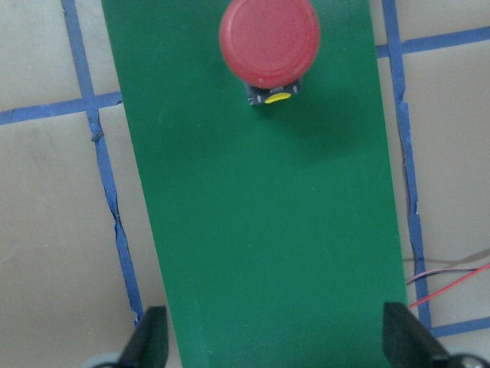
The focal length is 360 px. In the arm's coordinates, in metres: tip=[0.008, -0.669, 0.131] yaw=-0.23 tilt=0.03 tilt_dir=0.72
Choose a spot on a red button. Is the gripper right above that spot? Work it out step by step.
Red button: pixel (269, 37)
Where the gripper would land: (263, 267)
Error right in the image ≈ 0.001 m
Error up in the image ≈ 0.122 m
Image right, in the arm's axes = (cos(yaw), sin(yaw)) = (cos(-0.23), sin(-0.23)) = (0.974, -0.228)
Image up, in the arm's axes = (-sin(yaw), cos(yaw)) = (0.228, 0.974)
Move = error right × image right + error up × image up = 0.001 × (0.974, -0.228) + 0.122 × (0.228, 0.974) = (0.029, 0.119) m
New position = tip + move = (0.008, -0.669) + (0.029, 0.119) = (0.037, -0.550) m
Length of the move = √(0.029² + 0.119²) = 0.122 m
Lined up (within 0.02 m)? 0.122 ≥ 0.02, so no
